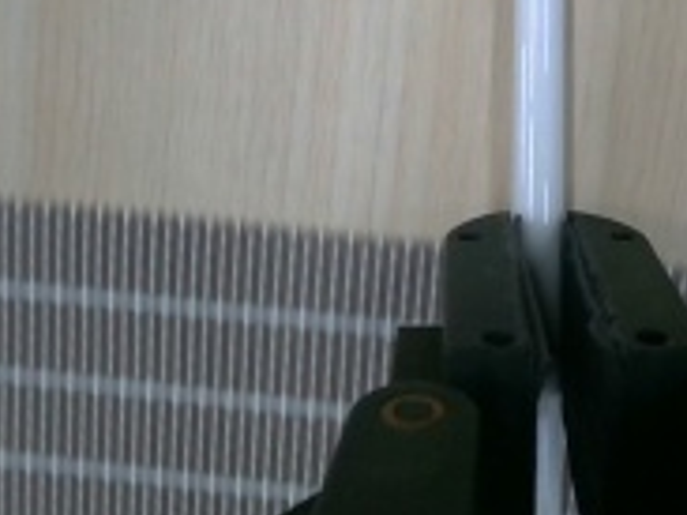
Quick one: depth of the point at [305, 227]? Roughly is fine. 12 centimetres
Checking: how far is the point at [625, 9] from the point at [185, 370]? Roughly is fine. 8 centimetres
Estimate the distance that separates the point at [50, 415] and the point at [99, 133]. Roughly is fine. 4 centimetres
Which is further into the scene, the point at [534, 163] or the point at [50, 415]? the point at [50, 415]
